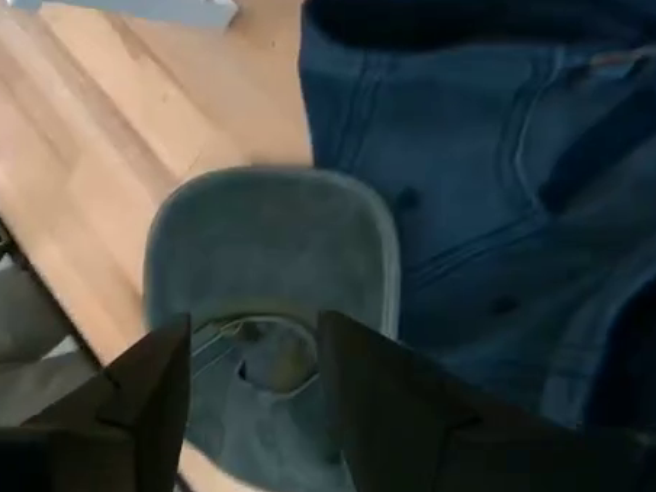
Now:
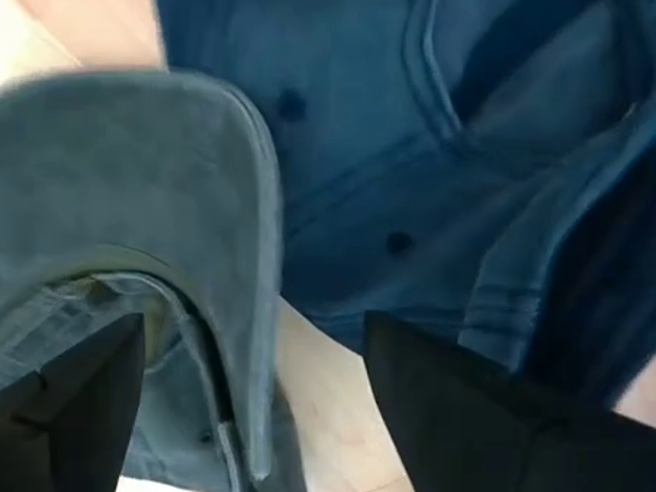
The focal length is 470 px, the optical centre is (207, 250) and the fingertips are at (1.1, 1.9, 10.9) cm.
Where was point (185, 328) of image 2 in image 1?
[320, 366]
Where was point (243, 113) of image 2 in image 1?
[373, 206]
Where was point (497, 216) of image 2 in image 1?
[587, 294]
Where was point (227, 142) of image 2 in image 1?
[360, 225]
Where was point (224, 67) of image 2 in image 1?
[359, 169]
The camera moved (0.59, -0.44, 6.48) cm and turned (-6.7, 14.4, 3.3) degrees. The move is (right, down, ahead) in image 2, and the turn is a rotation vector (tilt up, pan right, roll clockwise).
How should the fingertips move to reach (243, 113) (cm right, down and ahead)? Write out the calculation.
Match in image 1: (373, 206)
Lens distortion: small
Without the rotation = (373, 206) rotated by (6.7, -14.4, -3.3) degrees = (246, 147)
Shift in y = 147 - 113 = 34 px
Pixels from centre = 147 - 250 = -103 px
Depth = (focal length * move down - pixels from centre * move ahead) / shift = (470 * (-0.44) - (-103) * 6.48) / 34 = (-206.8 - (-667.44)) / 34 = 460.64 / 34 = 13.5 cm
Right of the camera = (x - centre x) * depth / focal length = (243 - 207) * 13.5 / 470 = 1.0 cm
Down from the camera = (y - centre y) * depth / focal length = (113 - 250) * 13.5 / 470 = -3.9 cm
Offset = (right, down, depth) - fingertips = (1.0, -3.9, 13.5) - (1.1, 1.9, 10.9) = (-0.1, -5.8, 2.6) cm
Between the fingers? no
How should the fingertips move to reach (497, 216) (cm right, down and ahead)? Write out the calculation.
Match in image 1: (587, 294)
Lens distortion: small
Without the rotation = (587, 294) rotated by (6.7, -14.4, -3.3) degrees = (421, 221)
Shift in x = 421 - 497 = -76 px
Pixels from centre = 421 - 207 = 214 px
Depth = (focal length * move right - pixels from centre * move ahead) / shift = (470 * 0.59 - 214 * 6.48) / (-76) = (277.3 - 1386.72) / (-76) = -1109.42 / (-76) = 14.6 cm
Right of the camera = (x - centre x) * depth / focal length = (497 - 207) * 14.6 / 470 = 9.0 cm
Down from the camera = (y - centre y) * depth / focal length = (216 - 250) * 14.6 / 470 = -1.1 cm
Offset = (right, down, depth) - fingertips = (9.0, -1.1, 14.6) - (1.1, 1.9, 10.9) = (7.9, -3.0, 3.7) cm
Between the fingers? no
